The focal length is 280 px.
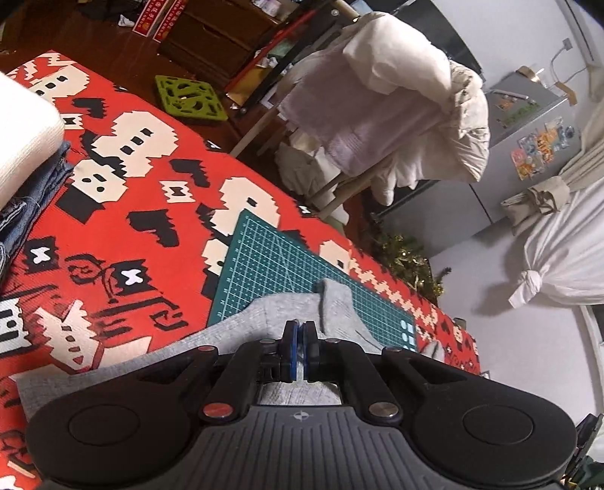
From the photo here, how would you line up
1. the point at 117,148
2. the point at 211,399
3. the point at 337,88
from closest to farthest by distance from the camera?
the point at 211,399 → the point at 117,148 → the point at 337,88

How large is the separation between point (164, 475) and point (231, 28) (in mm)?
1516

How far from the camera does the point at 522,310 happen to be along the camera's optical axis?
3.741 feet

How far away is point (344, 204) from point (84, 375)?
1.476 metres

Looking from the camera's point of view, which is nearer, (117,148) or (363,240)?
(117,148)

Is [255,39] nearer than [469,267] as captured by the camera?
Yes

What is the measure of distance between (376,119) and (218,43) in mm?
1024

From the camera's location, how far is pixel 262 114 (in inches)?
51.31

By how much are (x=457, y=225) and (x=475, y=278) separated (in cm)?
34.7

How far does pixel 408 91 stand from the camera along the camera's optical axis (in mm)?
528

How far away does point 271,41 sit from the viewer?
99.9cm

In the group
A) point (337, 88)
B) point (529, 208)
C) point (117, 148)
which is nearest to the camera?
point (117, 148)

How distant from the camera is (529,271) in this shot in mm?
1081

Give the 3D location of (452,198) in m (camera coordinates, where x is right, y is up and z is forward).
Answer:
(0.842, 0.360, 1.375)

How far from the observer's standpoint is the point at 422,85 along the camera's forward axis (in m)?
0.456

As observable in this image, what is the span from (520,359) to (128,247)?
62.18 inches

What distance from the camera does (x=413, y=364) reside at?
86 mm

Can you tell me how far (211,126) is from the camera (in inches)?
41.32

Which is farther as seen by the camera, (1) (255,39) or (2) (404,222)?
(2) (404,222)

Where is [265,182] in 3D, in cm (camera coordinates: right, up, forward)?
(-4.0, 8.9, 30.3)

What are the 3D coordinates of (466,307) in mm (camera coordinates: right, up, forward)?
(988, -269, 1459)

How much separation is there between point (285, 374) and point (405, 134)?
69.0 centimetres

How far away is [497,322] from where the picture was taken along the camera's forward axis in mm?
1245
